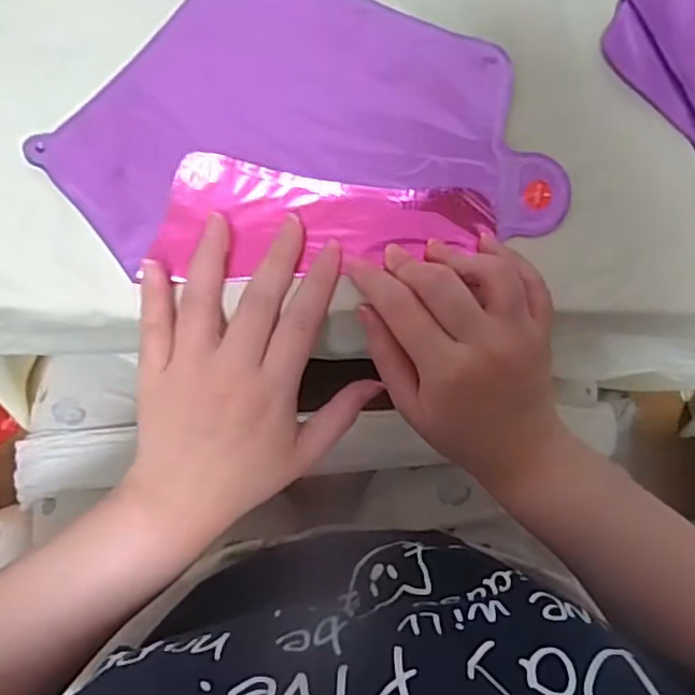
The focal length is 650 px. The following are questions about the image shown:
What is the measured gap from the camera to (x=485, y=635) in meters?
0.273

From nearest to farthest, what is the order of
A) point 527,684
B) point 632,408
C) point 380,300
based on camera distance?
1. point 527,684
2. point 380,300
3. point 632,408

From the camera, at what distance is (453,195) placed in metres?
0.354

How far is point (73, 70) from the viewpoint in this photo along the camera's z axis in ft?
1.219

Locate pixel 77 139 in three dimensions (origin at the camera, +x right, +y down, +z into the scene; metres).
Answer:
(-0.137, -0.106, 0.366)

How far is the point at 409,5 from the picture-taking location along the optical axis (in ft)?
1.207

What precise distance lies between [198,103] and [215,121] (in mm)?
13

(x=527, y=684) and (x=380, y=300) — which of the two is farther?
(x=380, y=300)

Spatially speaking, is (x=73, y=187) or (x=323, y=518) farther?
(x=323, y=518)

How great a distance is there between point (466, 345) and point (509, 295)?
35 mm

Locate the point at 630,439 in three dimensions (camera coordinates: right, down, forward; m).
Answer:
(0.509, 0.165, 1.096)

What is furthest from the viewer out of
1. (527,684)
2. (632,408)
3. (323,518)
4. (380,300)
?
(632,408)

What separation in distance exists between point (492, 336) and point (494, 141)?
0.374 ft

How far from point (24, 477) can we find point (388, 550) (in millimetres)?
352

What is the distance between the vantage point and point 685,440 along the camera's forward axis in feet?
3.473

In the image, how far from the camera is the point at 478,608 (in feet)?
0.963

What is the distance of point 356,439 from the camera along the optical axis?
0.564 meters

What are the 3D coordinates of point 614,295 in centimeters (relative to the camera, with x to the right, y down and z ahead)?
(15.1, -2.9, 35.1)

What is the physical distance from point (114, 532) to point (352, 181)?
22.0 cm

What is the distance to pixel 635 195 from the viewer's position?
347mm

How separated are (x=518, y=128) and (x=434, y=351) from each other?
13.6cm

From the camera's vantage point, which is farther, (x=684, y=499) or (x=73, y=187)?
(x=684, y=499)

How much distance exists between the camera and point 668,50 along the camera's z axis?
1.173ft
